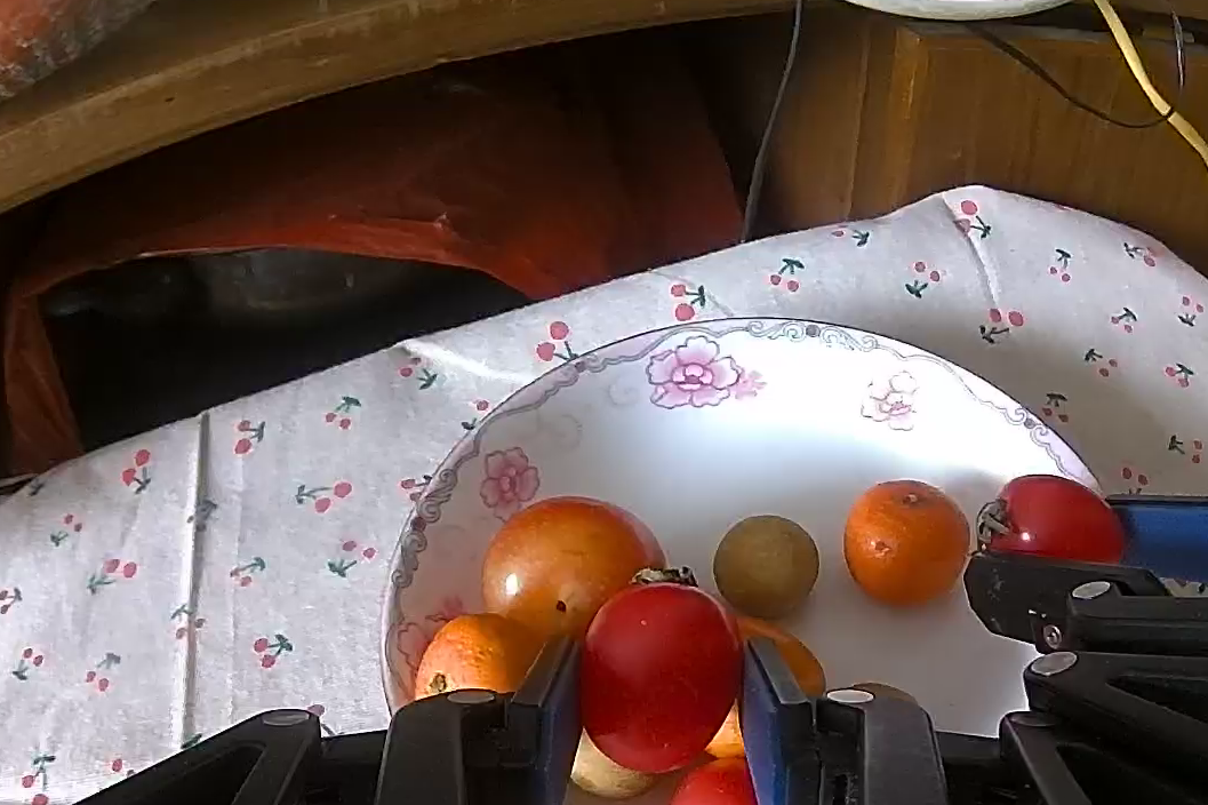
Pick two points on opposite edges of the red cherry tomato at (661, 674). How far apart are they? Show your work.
Physical size ≈ 3.5 cm
Opposite edges: (656, 776), (666, 580)
Apparent size = √((666 − 656)² + (776 − 580)²) = 196 px
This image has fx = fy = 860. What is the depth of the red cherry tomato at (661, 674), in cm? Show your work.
Depth = focal length × physical size ÷ apparent size = 860 × 3.5 ÷ 196 = 15.4 cm
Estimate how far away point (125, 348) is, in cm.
30.5
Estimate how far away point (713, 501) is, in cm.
24.0
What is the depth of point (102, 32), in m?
0.196
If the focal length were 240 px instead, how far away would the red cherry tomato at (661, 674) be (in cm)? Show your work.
Depth = focal length × physical size ÷ apparent size = 240 × 3.5 ÷ 196 = 4.3 cm
